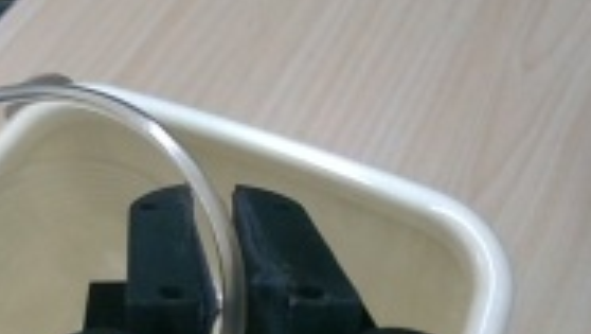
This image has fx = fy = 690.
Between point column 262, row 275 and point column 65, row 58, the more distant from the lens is point column 65, row 58.
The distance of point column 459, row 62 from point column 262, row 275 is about 0.36 m.
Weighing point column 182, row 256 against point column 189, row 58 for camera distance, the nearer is point column 182, row 256.
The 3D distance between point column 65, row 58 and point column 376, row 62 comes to 0.20 m.
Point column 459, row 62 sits 0.43 m from the camera.
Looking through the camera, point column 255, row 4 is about 0.47 m away.
